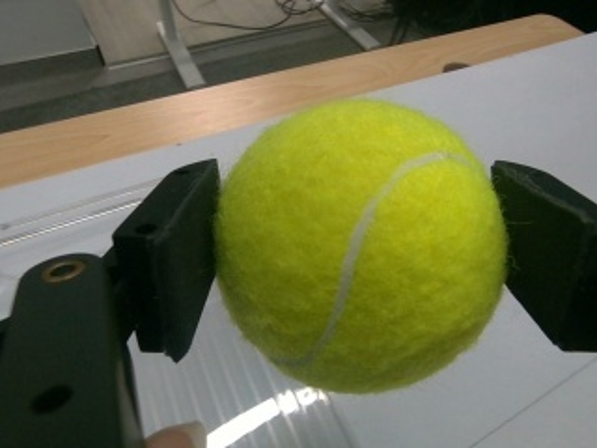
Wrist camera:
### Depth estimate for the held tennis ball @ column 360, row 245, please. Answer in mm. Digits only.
76

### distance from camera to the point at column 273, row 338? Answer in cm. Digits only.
8.9

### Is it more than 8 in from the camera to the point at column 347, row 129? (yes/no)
no

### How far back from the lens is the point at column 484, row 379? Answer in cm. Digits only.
23.2

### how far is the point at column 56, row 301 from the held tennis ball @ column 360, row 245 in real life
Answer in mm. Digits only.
52

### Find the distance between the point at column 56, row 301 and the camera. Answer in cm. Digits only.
6.8

